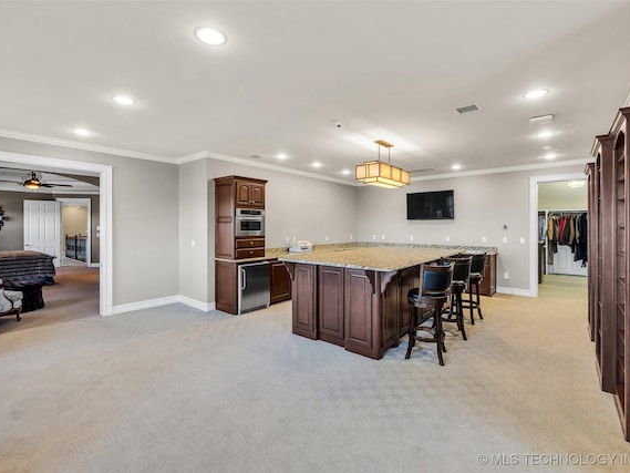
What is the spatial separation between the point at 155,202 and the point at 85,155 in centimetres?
115

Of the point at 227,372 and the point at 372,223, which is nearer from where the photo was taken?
the point at 227,372

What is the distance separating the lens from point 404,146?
15.8 feet

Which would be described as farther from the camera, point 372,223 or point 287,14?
point 372,223

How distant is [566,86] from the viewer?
2758 millimetres

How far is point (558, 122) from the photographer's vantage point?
369 cm

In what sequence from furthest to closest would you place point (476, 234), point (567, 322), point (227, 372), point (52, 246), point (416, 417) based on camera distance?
point (52, 246)
point (476, 234)
point (567, 322)
point (227, 372)
point (416, 417)

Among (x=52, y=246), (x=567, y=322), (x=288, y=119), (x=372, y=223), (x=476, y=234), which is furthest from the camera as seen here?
(x=52, y=246)

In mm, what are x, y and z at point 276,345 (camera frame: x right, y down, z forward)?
(-451, 1275, 3832)

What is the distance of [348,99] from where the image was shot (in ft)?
10.1

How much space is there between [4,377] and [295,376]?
266cm

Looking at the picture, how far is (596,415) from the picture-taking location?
2300 millimetres

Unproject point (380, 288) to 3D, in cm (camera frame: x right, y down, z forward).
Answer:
(68, 54, 336)

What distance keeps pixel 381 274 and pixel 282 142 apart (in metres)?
2.47

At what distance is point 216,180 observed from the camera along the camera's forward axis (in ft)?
17.6

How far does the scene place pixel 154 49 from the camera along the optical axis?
227 centimetres

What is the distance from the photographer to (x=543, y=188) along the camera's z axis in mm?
8351

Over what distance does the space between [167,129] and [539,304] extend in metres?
6.48

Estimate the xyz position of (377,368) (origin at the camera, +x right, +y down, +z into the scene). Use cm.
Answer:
(61, 130, 318)

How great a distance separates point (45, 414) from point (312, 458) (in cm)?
204

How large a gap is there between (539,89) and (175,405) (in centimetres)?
404

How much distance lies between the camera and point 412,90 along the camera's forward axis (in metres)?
2.84

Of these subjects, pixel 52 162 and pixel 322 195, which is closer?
pixel 52 162
